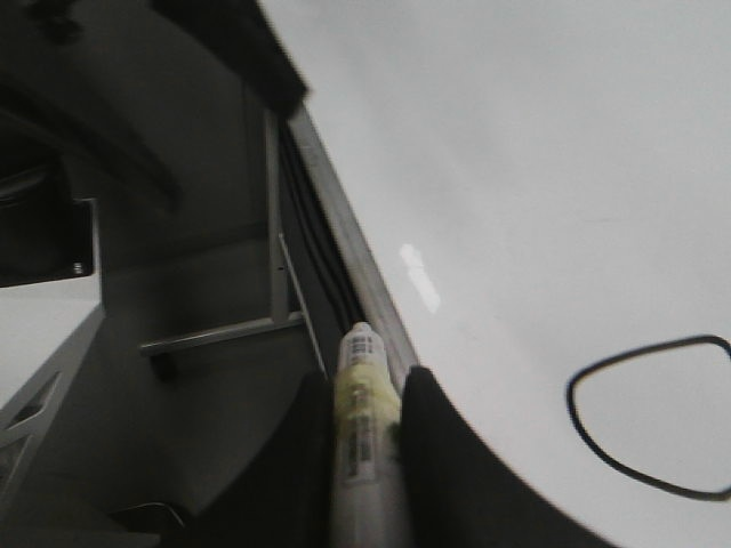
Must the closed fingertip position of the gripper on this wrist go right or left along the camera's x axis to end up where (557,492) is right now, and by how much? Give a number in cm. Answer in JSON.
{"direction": "right", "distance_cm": 8.9}

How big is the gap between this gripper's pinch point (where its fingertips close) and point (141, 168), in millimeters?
105

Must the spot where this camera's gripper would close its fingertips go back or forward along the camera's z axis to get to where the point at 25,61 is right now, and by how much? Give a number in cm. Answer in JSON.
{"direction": "forward", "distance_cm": 2.8}

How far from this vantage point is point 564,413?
28.0 cm

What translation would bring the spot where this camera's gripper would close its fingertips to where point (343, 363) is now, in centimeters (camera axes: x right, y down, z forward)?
(-0.7, -0.9, 0.9)

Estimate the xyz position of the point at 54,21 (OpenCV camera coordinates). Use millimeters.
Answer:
(-84, -64, 150)

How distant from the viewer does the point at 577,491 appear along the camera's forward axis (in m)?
0.266

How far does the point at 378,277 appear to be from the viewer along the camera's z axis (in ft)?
1.191

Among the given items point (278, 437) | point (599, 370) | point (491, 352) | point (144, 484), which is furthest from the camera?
point (144, 484)

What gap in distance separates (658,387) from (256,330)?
1070 mm

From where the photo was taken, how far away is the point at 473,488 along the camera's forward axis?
73 mm

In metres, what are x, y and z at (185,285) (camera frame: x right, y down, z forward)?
(-0.447, 0.058, 1.358)

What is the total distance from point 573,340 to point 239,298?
3.688 ft

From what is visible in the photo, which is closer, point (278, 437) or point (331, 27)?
point (278, 437)

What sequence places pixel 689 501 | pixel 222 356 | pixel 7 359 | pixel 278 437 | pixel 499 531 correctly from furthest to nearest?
pixel 222 356 > pixel 7 359 > pixel 689 501 > pixel 278 437 > pixel 499 531

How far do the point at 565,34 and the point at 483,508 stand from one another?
0.361m

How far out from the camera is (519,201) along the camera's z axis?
13.18 inches

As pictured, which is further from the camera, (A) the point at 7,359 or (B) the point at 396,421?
(A) the point at 7,359

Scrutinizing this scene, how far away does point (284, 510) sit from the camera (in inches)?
2.68

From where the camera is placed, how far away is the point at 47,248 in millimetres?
413

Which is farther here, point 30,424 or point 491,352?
point 30,424

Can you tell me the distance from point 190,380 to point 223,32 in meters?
1.145

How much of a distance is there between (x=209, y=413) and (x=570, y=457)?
104.7 cm

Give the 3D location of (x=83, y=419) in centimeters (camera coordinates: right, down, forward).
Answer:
(-60.3, 33.2, 118.9)

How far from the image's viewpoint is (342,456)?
93 mm

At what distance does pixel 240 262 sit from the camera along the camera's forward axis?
4.560 feet

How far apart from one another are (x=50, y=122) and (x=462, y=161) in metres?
0.254
